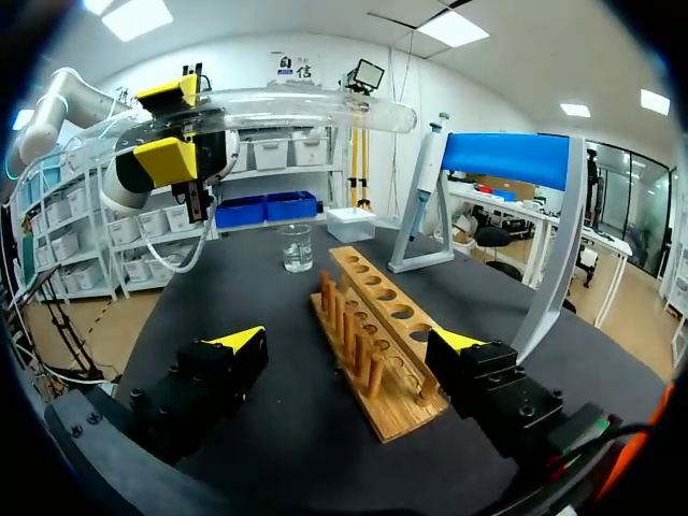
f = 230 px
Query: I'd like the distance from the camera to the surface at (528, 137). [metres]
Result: 0.190
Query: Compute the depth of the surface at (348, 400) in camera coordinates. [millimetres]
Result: 186
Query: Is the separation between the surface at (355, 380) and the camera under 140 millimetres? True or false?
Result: False
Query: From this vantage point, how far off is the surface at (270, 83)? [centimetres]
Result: 175.7
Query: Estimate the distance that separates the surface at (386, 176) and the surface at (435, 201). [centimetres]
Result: 82.1
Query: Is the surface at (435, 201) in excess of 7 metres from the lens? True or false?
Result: False
